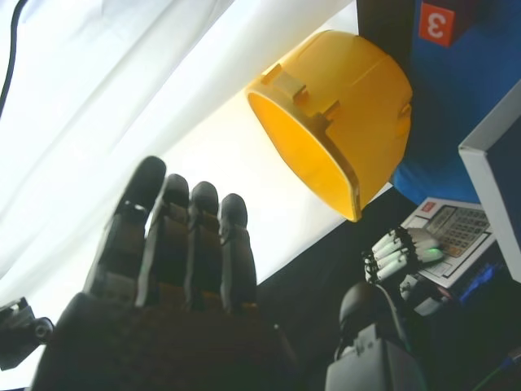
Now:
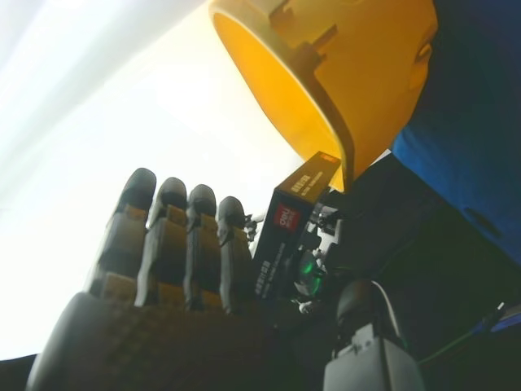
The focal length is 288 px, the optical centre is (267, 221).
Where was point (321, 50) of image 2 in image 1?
[329, 116]
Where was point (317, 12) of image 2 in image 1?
[324, 92]
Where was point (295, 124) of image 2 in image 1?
[309, 168]
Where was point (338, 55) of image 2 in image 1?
[341, 119]
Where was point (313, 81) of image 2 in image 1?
[325, 138]
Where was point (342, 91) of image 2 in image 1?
[346, 143]
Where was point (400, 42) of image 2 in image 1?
[385, 106]
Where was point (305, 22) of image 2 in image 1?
[317, 99]
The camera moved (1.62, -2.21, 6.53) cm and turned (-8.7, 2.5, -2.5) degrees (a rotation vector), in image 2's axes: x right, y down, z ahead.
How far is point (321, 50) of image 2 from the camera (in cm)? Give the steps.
In image 1: (329, 116)
Lens distortion: too large to triangulate
Depth ≈ 16.8 cm
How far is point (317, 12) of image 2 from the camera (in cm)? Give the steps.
In image 1: (324, 92)
Lens distortion: too large to triangulate
Depth ≈ 16.8 cm
